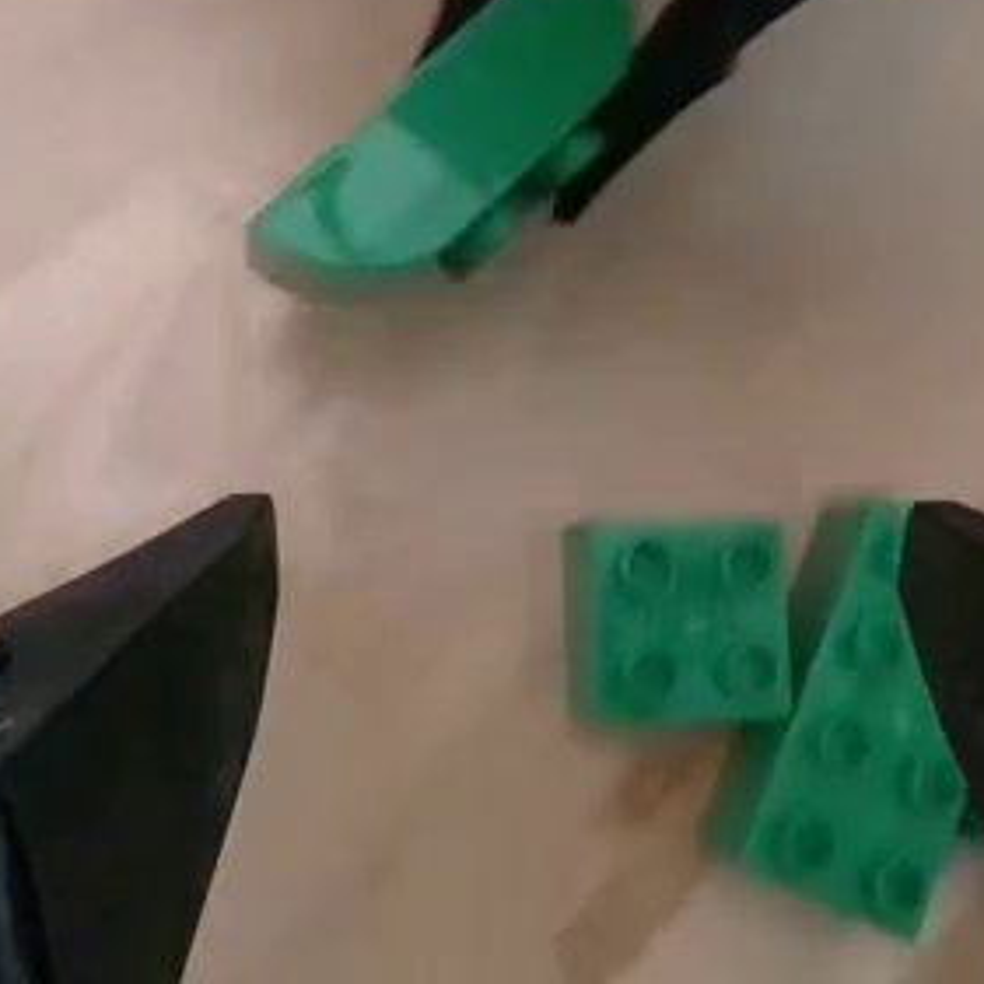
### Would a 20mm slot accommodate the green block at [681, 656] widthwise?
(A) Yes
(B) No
B

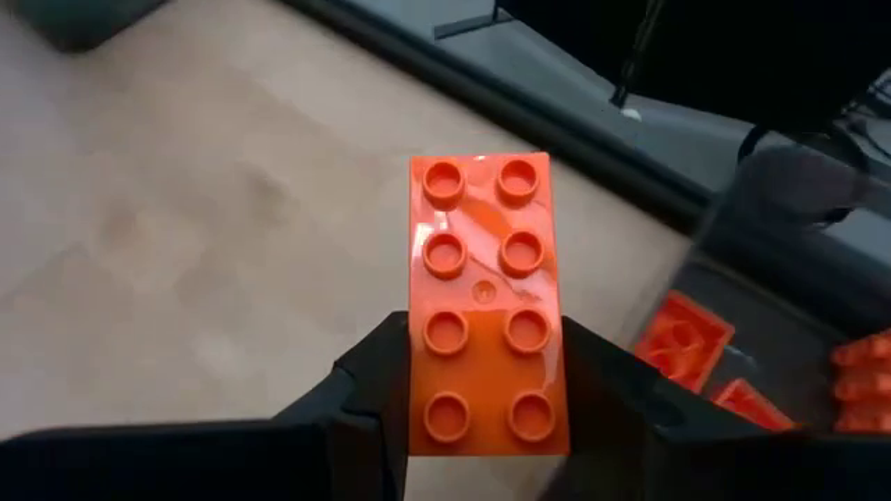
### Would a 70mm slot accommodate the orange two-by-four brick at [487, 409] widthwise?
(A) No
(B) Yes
B

